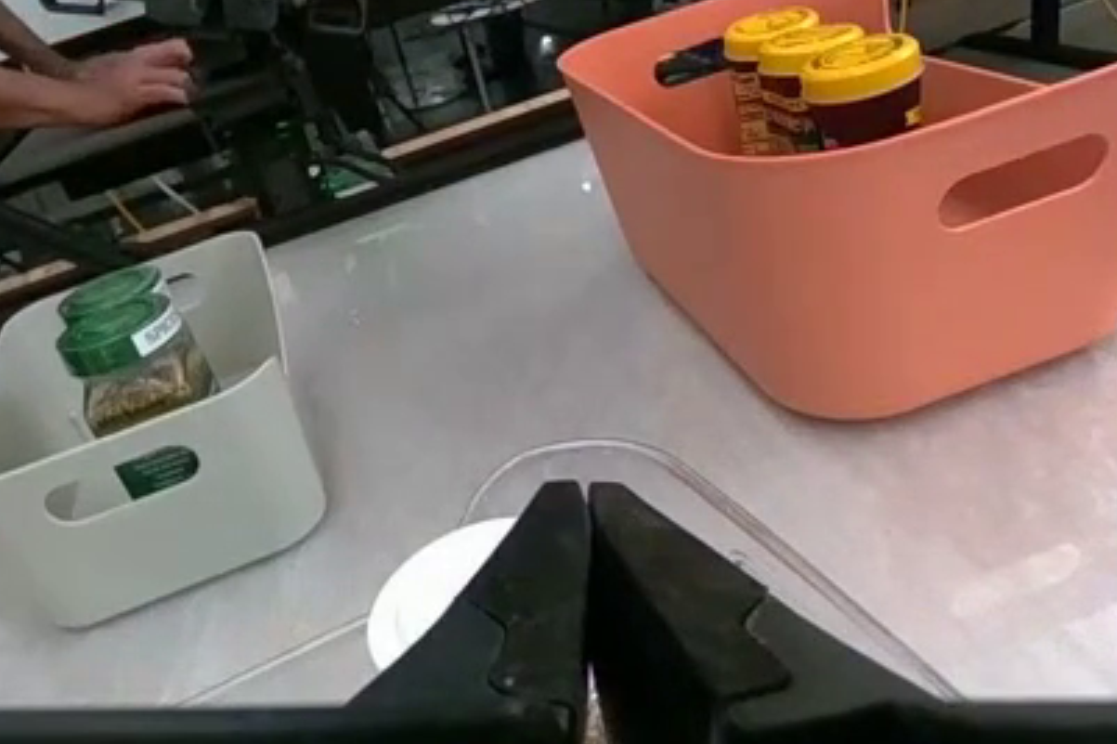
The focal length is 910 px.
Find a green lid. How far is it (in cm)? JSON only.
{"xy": [115, 335], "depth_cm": 33.8}
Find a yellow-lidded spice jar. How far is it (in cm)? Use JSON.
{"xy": [753, 29], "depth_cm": 45.4}
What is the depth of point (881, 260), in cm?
30.8
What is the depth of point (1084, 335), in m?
0.35
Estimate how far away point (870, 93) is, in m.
0.38
